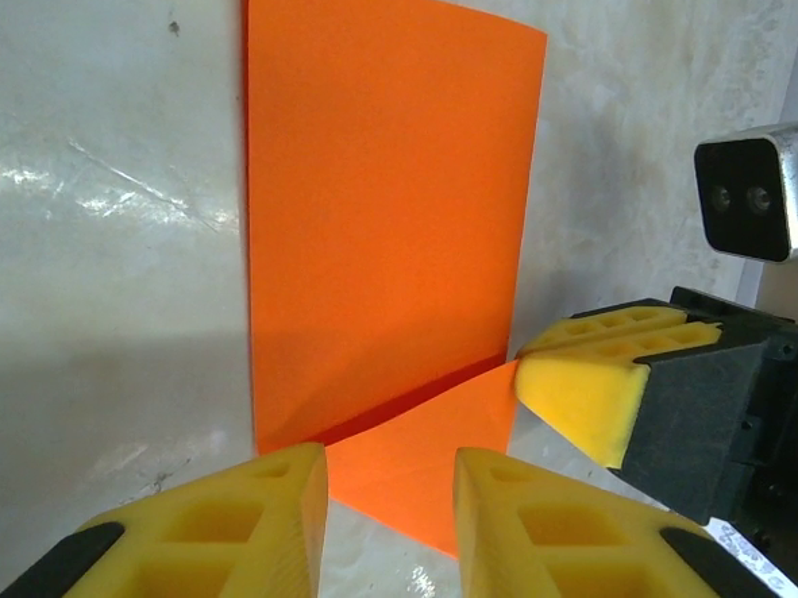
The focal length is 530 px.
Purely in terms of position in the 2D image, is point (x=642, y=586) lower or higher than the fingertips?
lower
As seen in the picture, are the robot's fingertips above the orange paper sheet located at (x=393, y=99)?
no
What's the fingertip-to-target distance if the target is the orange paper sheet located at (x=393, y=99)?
85 mm
